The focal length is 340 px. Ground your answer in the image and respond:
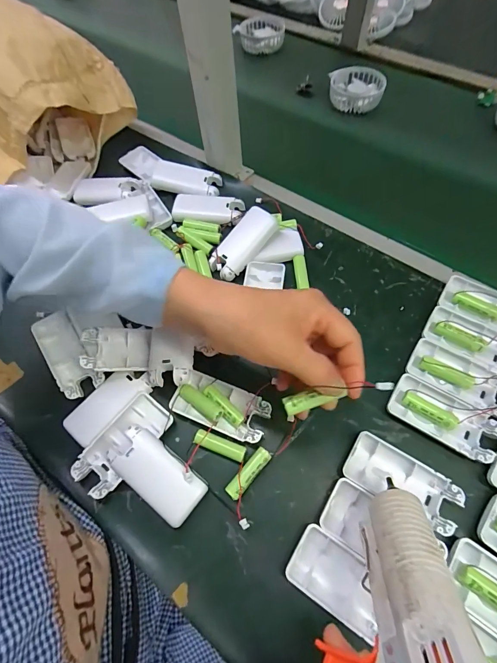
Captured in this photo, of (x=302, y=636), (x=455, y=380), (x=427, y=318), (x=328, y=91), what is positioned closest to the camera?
(x=302, y=636)

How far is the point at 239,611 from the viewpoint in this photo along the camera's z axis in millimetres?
267

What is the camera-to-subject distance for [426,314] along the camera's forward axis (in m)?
0.368

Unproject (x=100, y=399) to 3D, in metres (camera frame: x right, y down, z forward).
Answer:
(-0.150, 0.068, 0.341)

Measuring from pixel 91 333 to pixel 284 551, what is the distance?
26.8 cm

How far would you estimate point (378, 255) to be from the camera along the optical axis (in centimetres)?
40.7

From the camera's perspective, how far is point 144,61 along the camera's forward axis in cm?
69.8

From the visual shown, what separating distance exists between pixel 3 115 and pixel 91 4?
2.252 feet

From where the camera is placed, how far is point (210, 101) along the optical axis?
0.418 m

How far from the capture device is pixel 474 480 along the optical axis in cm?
29.8

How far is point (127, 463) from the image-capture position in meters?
0.303

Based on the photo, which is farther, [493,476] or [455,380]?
[455,380]

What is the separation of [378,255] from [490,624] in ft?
1.142

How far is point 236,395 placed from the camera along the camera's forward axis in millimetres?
335

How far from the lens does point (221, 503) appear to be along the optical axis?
1.000ft

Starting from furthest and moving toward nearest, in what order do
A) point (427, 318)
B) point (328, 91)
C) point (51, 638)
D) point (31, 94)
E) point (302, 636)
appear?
1. point (328, 91)
2. point (31, 94)
3. point (427, 318)
4. point (302, 636)
5. point (51, 638)

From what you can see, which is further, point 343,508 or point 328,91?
point 328,91

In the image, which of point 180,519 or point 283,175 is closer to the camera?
point 180,519

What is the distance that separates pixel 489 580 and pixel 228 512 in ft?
0.684

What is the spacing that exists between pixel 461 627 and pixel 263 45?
33.73 inches

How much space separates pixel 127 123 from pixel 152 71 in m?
0.291

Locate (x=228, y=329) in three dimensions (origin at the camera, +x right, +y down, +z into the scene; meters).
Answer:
(-0.013, -0.001, 0.229)

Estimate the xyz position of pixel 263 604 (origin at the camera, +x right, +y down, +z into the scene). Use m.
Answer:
(0.012, 0.217, 0.267)
